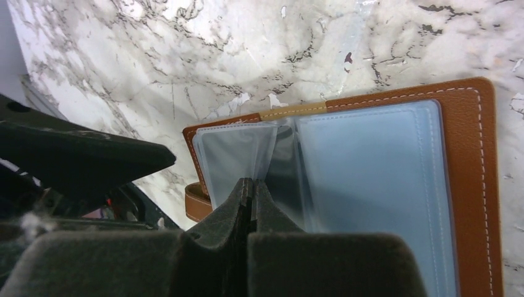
Horizontally, the brown card holder at column 464, row 96 is offset from the gripper to the right.
Measured from the camera, the brown card holder at column 464, row 96 is nine centimetres away.
